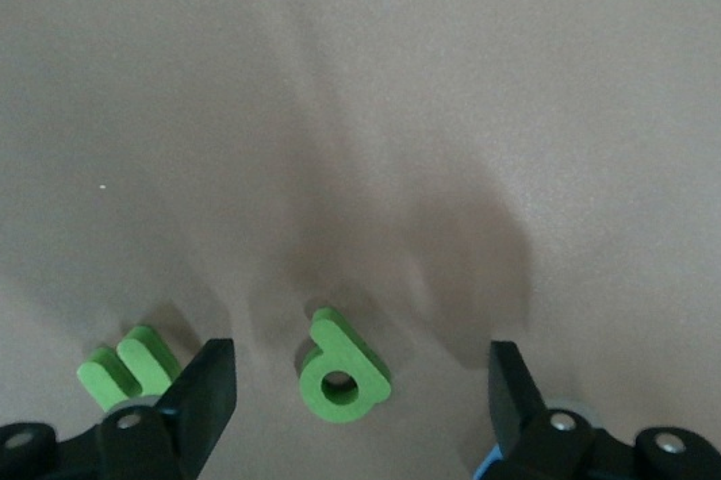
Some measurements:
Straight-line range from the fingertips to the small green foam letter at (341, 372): 7 millimeters.
